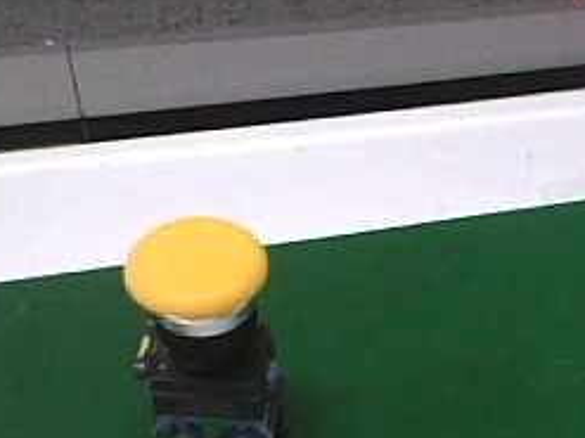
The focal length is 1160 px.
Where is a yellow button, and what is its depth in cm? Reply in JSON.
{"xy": [200, 266], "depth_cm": 30.7}
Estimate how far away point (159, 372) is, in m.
0.330
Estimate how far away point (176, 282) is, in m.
0.303
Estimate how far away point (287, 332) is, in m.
0.403
